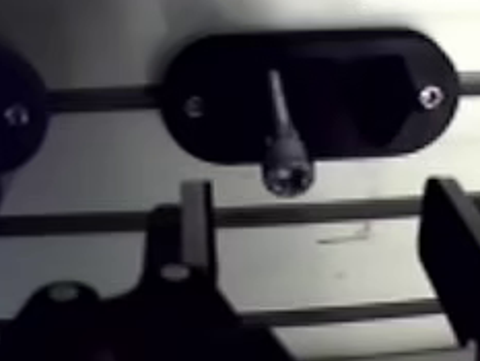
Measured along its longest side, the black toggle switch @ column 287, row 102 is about 10.2 cm.
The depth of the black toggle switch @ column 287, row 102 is 26.3 cm.
